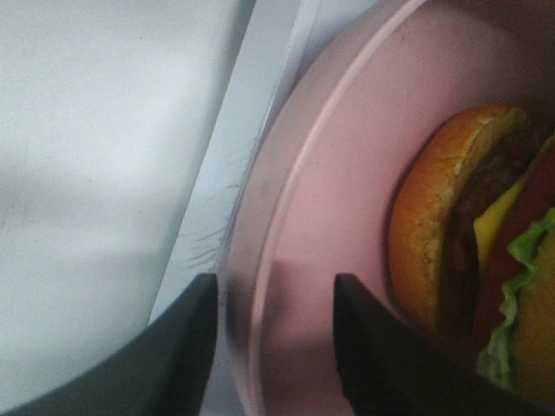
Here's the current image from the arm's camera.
- Side of the burger with respect to the end effector: left or right? Reply in plain English.
- With the gripper as reference, the burger sits to the right.
- how far do the fingers have to go forward to get to the burger
[mm] Reply in plain English.
- Projected onto the approach axis, the distance from the fingertips to the burger comes to 67mm.
